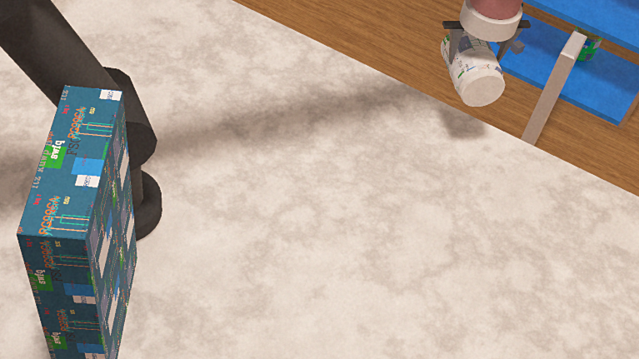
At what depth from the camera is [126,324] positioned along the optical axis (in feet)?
3.240

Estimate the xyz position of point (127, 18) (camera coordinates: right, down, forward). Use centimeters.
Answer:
(-32.8, -27.5, 136.3)

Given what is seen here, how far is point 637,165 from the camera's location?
86.73 inches

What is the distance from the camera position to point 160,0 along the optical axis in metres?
1.406

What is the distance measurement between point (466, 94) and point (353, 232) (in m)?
0.264

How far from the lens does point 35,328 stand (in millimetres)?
969

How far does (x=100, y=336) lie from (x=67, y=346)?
0.147 feet

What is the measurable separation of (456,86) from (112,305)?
0.588 metres

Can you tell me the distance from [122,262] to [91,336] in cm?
11.6

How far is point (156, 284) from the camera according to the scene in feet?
3.379

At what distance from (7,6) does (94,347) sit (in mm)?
360

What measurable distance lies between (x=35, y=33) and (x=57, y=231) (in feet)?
0.702

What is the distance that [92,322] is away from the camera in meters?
0.807

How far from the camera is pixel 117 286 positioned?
90.8 cm

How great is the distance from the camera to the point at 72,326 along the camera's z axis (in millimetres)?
813

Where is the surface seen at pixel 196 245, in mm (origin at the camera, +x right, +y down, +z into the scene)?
(-167, 89, 1077)

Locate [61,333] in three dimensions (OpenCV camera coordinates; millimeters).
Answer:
(-268, 160, 825)

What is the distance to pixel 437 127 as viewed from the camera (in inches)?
50.61
